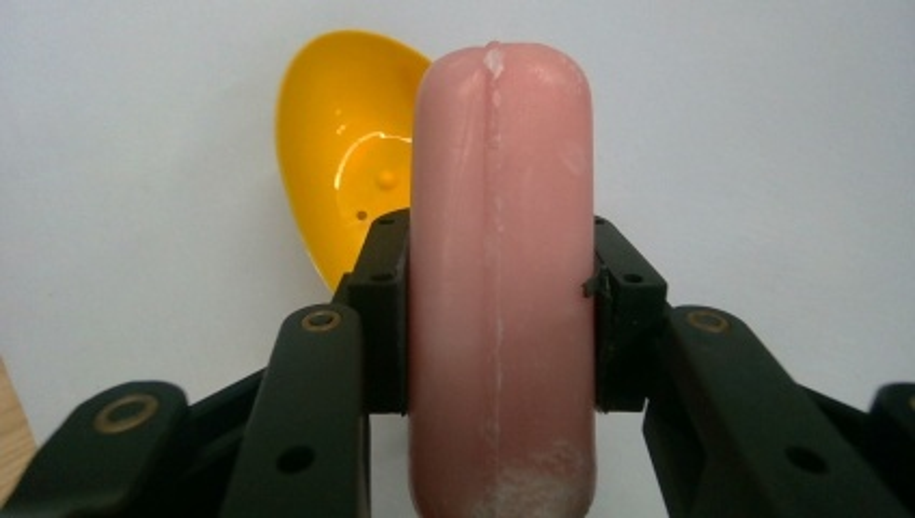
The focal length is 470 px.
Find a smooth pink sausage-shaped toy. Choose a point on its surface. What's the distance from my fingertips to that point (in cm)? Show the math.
Where the fingertips would meet: at (478, 239), depth ≈ 10.8 cm
Smooth pink sausage-shaped toy: at (503, 175), depth ≈ 7.5 cm
Ahead = object depth - fingertip depth = 7.5 - 10.8 = -3.3 cm
Right of the fingertips ≈ 0.3 cm
Down from the fingertips ≈ -0.9 cm
Straight-line distance = √(ahead² + right² + down²) = √((-3.3)² + 0.3² + (-0.9)²) = 3.4 cm
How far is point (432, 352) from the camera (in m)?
0.078
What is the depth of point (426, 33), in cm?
22.3
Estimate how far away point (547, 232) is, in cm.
7.6
